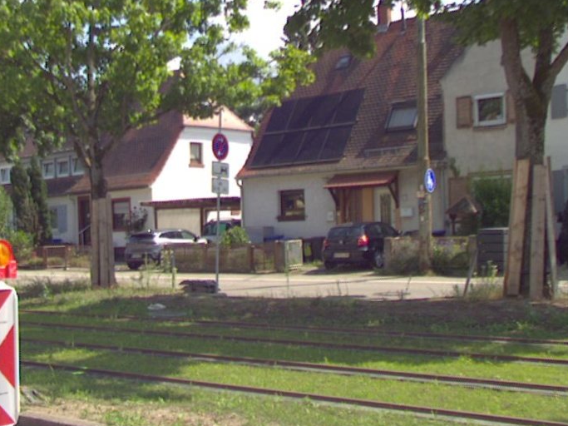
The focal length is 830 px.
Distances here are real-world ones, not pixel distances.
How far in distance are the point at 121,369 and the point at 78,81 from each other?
12.6 m

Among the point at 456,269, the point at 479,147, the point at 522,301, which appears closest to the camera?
the point at 522,301

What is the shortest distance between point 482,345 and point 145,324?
591cm

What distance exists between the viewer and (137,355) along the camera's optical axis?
34.8ft

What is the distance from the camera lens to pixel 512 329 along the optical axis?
12.4 metres

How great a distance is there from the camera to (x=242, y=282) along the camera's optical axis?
25.4 meters

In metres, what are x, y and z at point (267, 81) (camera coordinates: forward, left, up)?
(21.50, 0.48, 3.25)

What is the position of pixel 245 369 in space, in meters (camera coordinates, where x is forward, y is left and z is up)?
(9.57, 0.46, -1.76)

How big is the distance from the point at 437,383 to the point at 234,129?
113 ft

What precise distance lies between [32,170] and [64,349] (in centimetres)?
2984

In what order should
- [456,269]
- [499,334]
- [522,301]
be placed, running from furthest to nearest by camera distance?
[456,269]
[522,301]
[499,334]

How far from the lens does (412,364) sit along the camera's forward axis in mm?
9820

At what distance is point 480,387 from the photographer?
27.0 ft

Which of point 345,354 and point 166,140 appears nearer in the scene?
point 345,354

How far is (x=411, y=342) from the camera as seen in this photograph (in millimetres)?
11729

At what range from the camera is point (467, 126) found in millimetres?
29215

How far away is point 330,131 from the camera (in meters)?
33.4

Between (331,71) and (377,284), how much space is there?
15.6m

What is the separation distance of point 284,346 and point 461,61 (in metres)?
20.3

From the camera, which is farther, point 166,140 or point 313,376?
point 166,140

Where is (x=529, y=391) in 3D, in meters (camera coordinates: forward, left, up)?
(8.13, -2.24, -1.62)

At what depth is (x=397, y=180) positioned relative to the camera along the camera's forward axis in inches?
1204

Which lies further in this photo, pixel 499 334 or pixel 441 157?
pixel 441 157
